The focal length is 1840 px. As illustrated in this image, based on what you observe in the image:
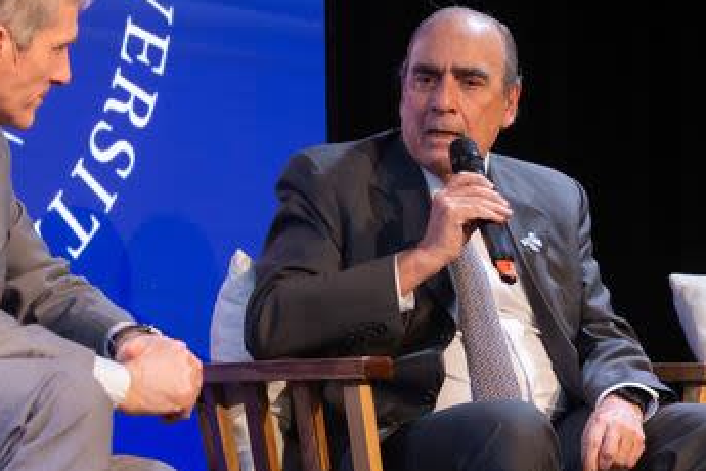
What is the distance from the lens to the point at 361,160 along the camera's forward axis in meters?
3.30

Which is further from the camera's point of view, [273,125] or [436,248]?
[273,125]

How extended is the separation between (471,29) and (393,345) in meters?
0.63

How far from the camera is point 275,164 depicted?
4140mm

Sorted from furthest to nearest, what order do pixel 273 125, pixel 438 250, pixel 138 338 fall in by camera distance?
pixel 273 125 → pixel 438 250 → pixel 138 338

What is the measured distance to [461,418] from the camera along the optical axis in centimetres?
289

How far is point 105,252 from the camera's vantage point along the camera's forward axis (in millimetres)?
3785

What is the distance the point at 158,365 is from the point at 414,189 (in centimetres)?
98

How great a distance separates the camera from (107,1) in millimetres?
3845

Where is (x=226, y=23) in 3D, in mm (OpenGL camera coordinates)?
(-277, 462, -4069)

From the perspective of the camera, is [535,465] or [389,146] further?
[389,146]

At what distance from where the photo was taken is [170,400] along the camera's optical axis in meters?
2.42

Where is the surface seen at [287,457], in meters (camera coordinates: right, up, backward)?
(-0.11, -0.38, -3.12)

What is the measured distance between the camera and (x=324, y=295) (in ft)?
9.99

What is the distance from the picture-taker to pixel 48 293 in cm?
278

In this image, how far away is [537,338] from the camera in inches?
132

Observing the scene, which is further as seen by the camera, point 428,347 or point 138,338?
point 428,347

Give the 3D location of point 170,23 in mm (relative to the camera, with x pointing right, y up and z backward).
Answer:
(-387, 449, -3959)

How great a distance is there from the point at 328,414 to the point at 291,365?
0.24 metres

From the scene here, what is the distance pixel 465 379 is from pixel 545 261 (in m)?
0.29

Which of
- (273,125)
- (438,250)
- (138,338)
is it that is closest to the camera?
(138,338)

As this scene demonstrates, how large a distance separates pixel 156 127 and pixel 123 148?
0.10m

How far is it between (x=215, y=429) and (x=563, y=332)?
0.65 metres
